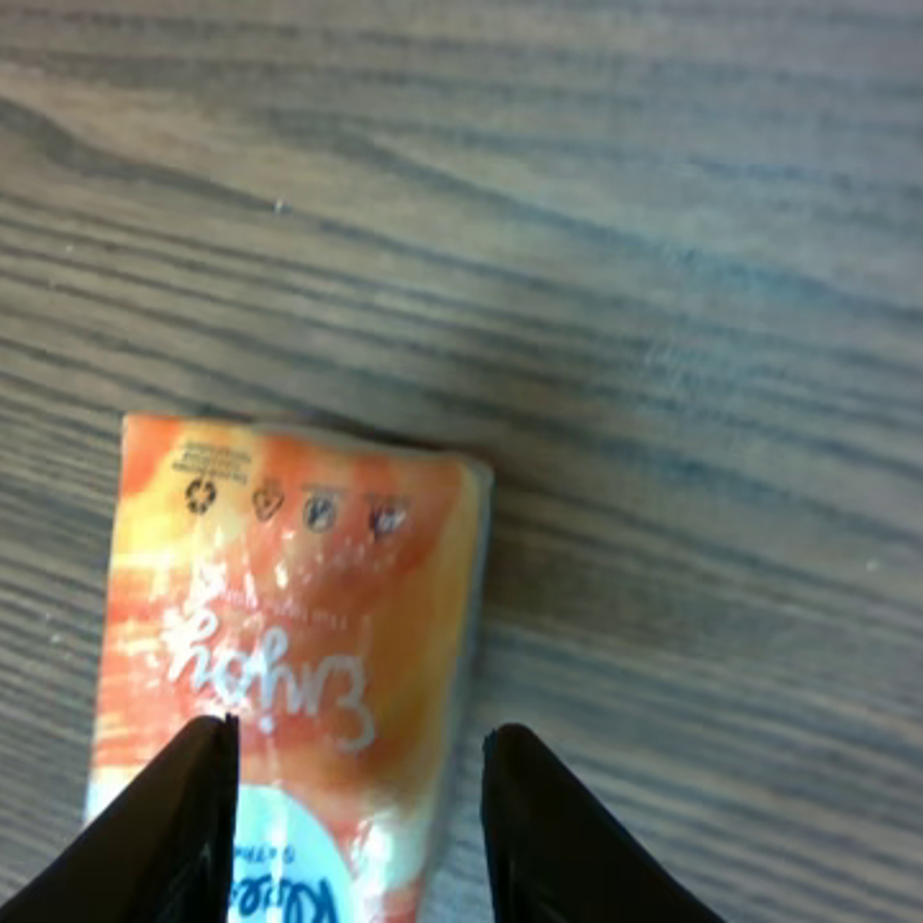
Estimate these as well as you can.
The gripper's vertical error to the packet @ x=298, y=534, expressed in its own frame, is 17 mm up.
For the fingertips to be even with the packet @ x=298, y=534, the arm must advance 22 mm.
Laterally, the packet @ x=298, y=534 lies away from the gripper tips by 9 mm to the left.
